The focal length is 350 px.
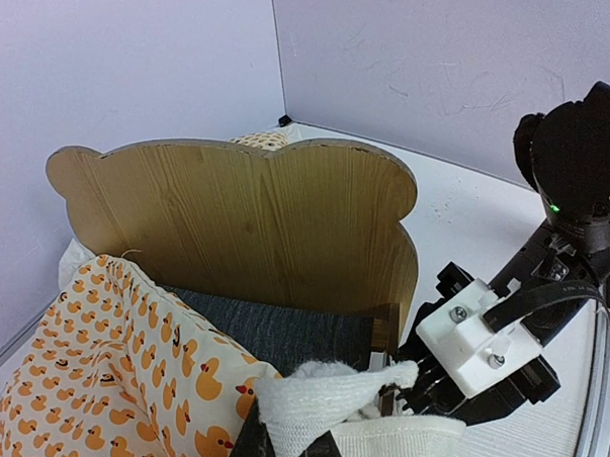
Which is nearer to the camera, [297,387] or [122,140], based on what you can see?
[297,387]

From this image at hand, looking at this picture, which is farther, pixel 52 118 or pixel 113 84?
pixel 113 84

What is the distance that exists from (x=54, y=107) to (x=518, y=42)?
758mm

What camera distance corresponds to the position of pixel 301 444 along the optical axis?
65 mm

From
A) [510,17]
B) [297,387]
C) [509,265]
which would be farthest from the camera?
[510,17]

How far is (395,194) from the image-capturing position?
233 millimetres

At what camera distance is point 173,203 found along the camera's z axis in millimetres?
289

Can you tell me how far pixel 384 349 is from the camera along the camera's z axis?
0.30m

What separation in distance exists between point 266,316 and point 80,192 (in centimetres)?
23.5

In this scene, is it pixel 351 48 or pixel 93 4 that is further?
pixel 351 48

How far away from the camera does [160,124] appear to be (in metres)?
0.58

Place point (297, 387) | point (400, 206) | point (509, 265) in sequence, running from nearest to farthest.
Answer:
1. point (297, 387)
2. point (509, 265)
3. point (400, 206)

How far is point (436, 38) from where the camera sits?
0.55m

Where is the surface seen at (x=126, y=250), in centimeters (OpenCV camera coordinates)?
(-20.3, 2.5, 35.9)

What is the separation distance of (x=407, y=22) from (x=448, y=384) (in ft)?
2.13

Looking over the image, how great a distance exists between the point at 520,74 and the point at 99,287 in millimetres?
713

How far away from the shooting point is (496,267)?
0.44 m

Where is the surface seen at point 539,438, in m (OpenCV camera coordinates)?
(0.254, 0.223, 0.264)

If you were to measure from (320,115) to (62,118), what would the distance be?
590mm

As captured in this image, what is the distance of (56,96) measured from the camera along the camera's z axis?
0.40 metres

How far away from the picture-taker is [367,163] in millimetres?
222

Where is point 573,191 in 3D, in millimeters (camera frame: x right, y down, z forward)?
(103, -14, 105)

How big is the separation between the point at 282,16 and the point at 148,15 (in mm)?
340
